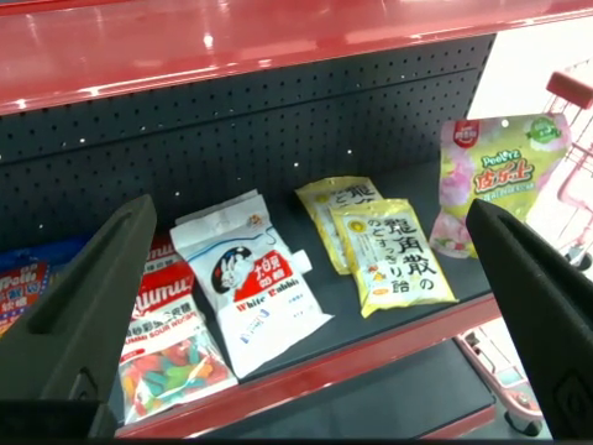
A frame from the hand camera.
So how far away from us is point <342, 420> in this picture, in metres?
around 0.809 metres
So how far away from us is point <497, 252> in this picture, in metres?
around 0.113 metres
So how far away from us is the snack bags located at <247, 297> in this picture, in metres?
around 0.504 metres
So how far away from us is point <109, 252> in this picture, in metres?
around 0.097 metres
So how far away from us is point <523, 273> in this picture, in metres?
around 0.101 metres
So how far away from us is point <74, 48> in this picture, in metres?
around 0.166 metres
